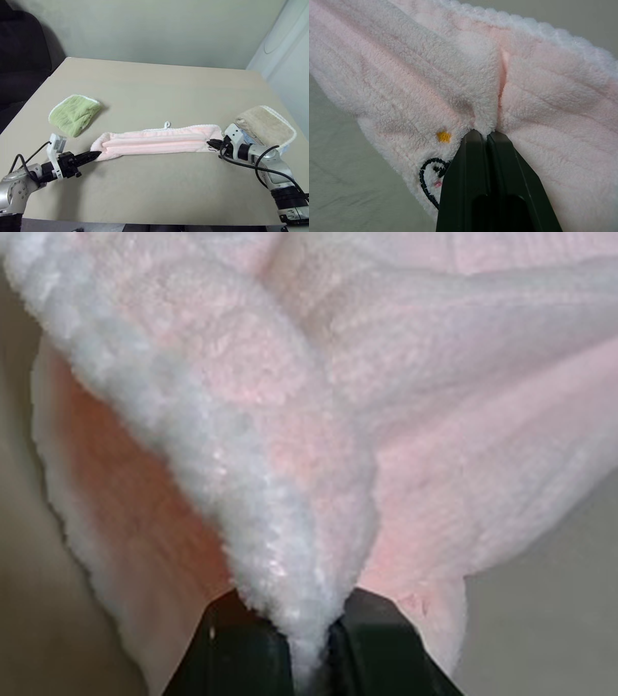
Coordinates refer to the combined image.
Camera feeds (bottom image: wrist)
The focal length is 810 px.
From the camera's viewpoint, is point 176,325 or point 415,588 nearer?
point 176,325

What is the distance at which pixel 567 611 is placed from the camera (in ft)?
0.696

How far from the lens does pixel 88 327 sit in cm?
10.9

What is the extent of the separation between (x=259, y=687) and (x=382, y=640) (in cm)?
1.3

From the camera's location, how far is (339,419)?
0.323 ft

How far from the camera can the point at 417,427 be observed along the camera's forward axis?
6.03 inches

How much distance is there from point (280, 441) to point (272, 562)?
0.054ft

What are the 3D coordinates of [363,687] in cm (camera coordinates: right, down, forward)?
(0.5, 2.0, 7.1)

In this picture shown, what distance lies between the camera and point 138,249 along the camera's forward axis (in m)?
0.118

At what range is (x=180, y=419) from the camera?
0.092 metres

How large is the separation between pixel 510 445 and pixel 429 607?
5.1 cm

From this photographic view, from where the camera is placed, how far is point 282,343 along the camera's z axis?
105mm

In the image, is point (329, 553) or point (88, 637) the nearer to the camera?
point (329, 553)

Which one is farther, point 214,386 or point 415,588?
point 415,588

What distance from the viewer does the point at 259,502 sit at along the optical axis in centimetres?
8.2

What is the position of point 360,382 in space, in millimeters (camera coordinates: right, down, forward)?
(8, -13, 139)

